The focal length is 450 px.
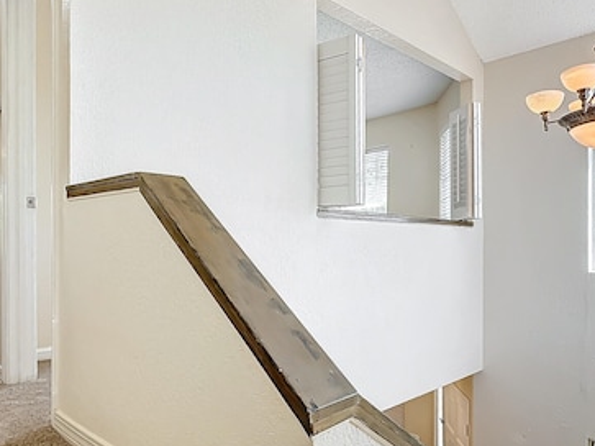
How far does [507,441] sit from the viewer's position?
351 cm

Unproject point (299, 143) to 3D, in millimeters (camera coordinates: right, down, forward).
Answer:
(19, -413, 2417)

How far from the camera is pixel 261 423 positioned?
32.3 inches

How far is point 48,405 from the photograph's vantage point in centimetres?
193

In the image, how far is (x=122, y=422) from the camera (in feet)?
4.28

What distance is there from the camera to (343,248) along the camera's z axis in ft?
8.64

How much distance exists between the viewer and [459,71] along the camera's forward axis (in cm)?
364

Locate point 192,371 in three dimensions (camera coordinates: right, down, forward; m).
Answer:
(-0.23, 0.34, 1.03)

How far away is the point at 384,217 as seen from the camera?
114 inches

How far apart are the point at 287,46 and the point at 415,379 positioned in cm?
233

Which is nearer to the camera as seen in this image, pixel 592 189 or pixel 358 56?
pixel 358 56

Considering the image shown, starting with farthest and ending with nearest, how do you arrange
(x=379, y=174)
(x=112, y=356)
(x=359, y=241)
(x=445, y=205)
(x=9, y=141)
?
(x=379, y=174), (x=445, y=205), (x=359, y=241), (x=9, y=141), (x=112, y=356)

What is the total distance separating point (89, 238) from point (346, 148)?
1.38m

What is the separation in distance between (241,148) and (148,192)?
3.38 ft

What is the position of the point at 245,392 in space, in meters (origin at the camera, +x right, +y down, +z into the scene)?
(-0.10, 0.33, 0.86)

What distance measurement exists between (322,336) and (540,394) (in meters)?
2.10

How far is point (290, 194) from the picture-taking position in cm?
237

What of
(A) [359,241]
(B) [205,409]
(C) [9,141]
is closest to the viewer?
(B) [205,409]

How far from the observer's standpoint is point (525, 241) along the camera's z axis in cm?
354

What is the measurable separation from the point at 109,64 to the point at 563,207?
3.19 metres

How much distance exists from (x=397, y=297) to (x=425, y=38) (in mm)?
1876

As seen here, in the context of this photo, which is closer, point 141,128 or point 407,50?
point 141,128

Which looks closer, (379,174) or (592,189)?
(592,189)
